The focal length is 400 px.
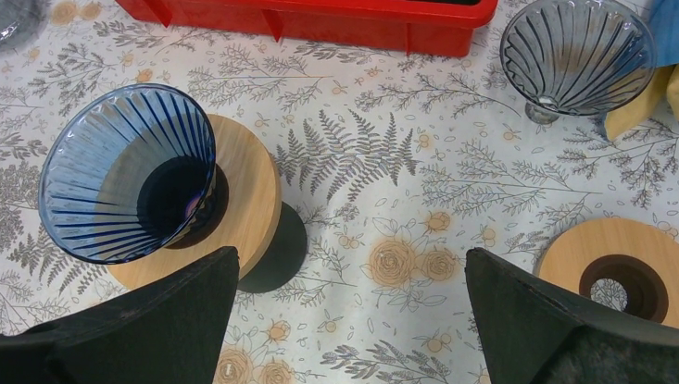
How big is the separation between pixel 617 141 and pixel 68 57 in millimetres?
620

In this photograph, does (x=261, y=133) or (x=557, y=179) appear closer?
(x=557, y=179)

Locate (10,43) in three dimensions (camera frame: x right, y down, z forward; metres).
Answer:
(-0.421, -0.190, 0.531)

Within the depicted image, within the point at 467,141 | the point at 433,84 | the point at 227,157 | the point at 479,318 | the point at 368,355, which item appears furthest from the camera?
the point at 433,84

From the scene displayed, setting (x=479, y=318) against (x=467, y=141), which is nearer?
(x=479, y=318)

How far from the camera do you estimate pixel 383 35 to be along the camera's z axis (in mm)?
401

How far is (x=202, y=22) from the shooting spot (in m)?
0.47

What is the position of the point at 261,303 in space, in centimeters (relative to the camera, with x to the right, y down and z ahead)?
(-7.1, 10.2, 36.3)

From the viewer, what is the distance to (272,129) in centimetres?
42.2

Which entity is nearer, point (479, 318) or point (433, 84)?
point (479, 318)

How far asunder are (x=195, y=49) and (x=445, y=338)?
41.3 cm

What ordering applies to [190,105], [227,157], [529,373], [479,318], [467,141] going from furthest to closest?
[467,141] > [227,157] > [190,105] > [479,318] > [529,373]

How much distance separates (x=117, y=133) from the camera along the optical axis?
0.749ft

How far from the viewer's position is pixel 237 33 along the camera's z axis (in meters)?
0.47

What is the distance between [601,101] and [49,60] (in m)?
0.61

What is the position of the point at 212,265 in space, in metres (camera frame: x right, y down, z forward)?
(-0.039, 0.023, 0.125)

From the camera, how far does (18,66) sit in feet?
1.71

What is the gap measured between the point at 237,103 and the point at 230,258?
33.0cm

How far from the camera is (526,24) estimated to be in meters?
0.32

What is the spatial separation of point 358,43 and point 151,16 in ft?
0.83

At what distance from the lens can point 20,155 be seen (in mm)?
473

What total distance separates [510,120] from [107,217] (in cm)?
33.9

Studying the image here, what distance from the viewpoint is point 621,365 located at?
60mm
